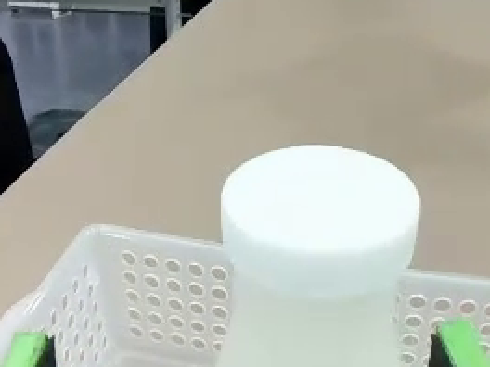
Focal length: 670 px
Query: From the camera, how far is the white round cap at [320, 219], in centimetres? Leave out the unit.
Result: 15.8
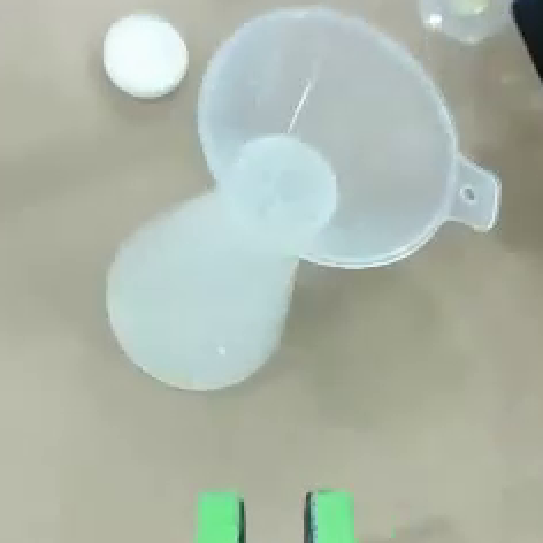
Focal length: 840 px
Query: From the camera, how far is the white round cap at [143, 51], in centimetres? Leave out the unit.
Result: 51.4
